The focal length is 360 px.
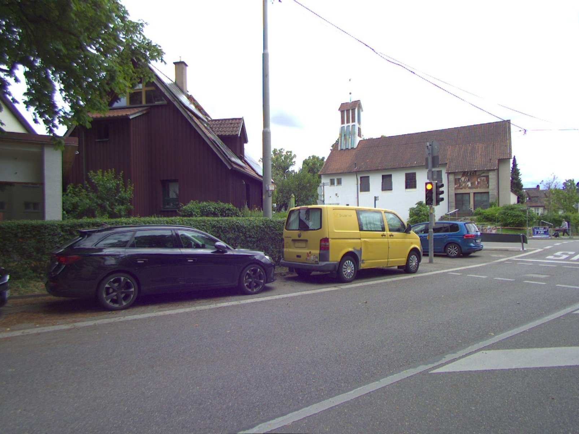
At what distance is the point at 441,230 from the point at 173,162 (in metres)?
12.7

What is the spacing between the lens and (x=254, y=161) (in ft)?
81.4

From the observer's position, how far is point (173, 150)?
1623 centimetres

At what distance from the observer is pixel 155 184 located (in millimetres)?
16388

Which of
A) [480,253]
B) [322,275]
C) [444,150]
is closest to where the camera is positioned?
[322,275]

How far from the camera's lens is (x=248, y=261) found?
7722 millimetres

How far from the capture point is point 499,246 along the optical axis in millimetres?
19277

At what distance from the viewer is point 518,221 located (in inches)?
1397

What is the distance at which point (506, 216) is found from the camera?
115ft

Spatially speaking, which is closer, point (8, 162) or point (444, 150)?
point (8, 162)

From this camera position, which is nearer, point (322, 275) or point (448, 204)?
point (322, 275)

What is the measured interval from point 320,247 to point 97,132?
12.2 meters

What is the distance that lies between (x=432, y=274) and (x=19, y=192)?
17.2 metres

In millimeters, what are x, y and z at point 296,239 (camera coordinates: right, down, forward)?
(172, 586, 9439)

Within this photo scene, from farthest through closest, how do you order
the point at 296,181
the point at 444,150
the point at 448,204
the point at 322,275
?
the point at 444,150, the point at 448,204, the point at 296,181, the point at 322,275

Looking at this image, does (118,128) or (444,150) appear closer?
(118,128)

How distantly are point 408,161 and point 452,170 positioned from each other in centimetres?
585

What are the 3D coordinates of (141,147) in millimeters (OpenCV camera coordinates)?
(-6762, -3053, 16024)

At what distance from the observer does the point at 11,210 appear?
1526cm

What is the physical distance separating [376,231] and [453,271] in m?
2.83

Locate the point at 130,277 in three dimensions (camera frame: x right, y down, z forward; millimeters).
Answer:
(-2820, 1039, 6201)

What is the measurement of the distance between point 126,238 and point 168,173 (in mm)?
10524

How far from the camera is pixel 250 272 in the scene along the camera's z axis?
7.54 metres
